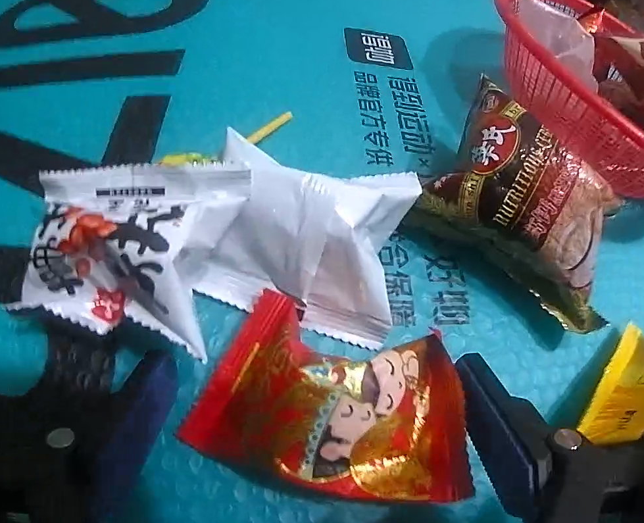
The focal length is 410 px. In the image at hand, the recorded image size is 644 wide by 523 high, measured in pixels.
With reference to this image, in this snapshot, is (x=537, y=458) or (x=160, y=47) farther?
(x=160, y=47)

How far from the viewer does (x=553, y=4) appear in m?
0.208

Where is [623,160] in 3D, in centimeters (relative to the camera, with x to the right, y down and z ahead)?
(14.2, -4.6, 14.7)

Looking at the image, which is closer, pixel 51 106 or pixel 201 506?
pixel 201 506

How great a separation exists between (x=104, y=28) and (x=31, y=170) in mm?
114

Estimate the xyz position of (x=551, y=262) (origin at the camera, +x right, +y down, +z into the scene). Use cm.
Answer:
(8.0, 0.1, 12.5)

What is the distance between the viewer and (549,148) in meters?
0.120

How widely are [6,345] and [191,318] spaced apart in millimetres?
79

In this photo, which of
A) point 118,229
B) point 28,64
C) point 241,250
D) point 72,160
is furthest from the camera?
point 28,64

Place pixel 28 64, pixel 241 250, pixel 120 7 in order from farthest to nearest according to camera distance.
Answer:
pixel 120 7
pixel 28 64
pixel 241 250

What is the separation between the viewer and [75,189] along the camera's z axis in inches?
4.36

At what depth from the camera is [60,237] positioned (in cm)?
9.3

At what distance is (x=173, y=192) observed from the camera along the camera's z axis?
107 mm

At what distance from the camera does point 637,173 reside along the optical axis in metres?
0.149

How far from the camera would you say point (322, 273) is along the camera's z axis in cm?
12.2

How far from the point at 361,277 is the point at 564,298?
8.0 centimetres

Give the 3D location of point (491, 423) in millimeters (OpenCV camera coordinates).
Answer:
(41, 39, 86)

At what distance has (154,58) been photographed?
180 mm

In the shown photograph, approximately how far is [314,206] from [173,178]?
0.137ft

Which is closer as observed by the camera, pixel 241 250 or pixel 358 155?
pixel 241 250

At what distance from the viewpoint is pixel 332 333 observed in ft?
0.426

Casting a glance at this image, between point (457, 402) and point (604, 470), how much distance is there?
0.148 feet

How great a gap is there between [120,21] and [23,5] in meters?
0.113
